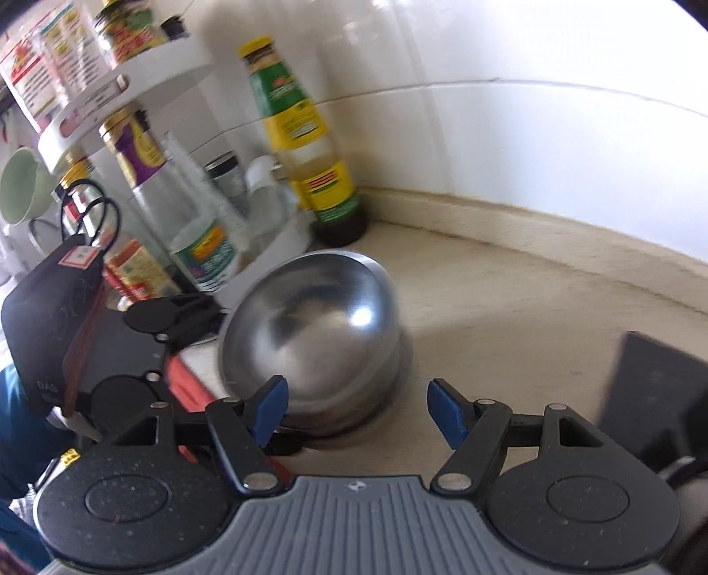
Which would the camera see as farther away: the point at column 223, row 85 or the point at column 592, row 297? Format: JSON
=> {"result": "point at column 223, row 85"}
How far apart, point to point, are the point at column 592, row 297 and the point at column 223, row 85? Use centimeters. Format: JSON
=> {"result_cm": 59.2}
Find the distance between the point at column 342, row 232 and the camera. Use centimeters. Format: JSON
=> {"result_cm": 39.3}
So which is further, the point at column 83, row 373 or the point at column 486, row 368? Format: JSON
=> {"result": "point at column 486, row 368"}
